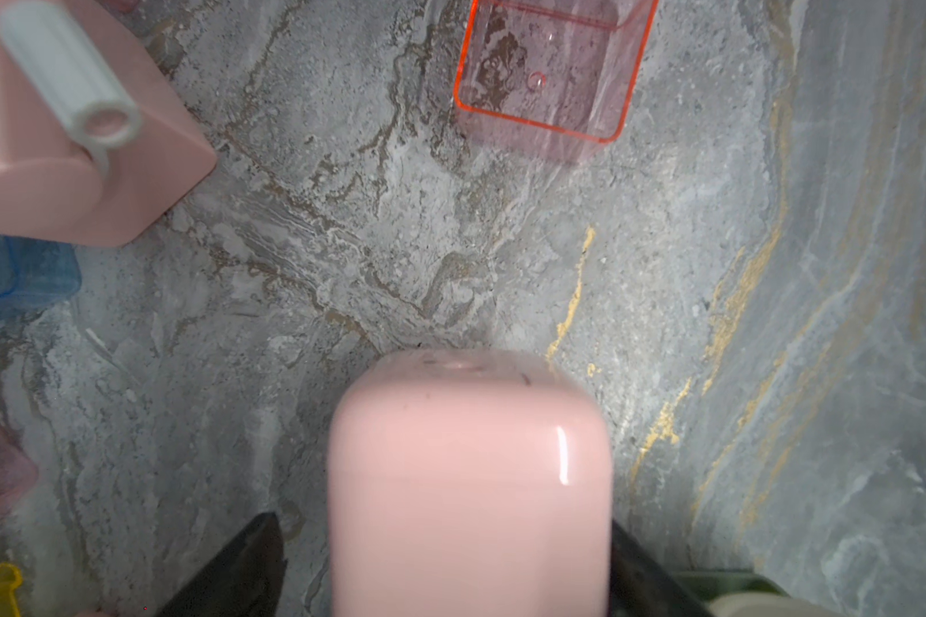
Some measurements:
Please state the horizontal and vertical adjustment that aligns the gripper's axis with the pink pencil sharpener located at (468, 505).
[A] 0.006 m right / 0.032 m up
[B] 0.006 m right / 0.032 m down
[A]
